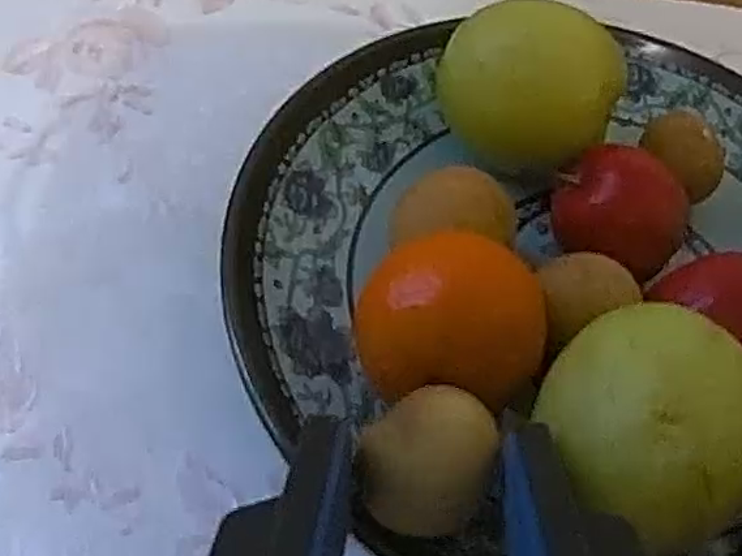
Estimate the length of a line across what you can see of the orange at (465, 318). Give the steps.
True size: about 3.4 cm
Endpoints: (355, 309), (546, 326)
Size in pixels = sqrt((546 - 355)^2 + (326 - 309)^2) = 192 px
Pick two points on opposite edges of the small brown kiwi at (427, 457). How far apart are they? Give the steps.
True size: about 2.5 cm
Endpoints: (416, 538), (438, 385)
Size in pixels = sqrt((438 - 416)^2 + (538 - 385)^2) = 155 px
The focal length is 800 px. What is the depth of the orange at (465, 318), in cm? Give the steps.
Distance from the camera = focal length * true size / size in pixels = 800 * 3.4 / 192 = 14.2 cm
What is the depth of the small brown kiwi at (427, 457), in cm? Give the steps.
Distance from the camera = focal length * true size / size in pixels = 800 * 2.5 / 155 = 12.9 cm
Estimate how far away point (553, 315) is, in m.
0.15
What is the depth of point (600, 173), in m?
0.17
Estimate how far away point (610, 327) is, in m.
0.13
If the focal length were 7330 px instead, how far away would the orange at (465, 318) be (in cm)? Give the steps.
Distance from the camera = focal length * true size / size in pixels = 7330 * 3.4 / 192 = 129.8 cm
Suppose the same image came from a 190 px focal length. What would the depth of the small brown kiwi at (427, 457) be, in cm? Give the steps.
Distance from the camera = focal length * true size / size in pixels = 190 * 2.5 / 155 = 3.1 cm
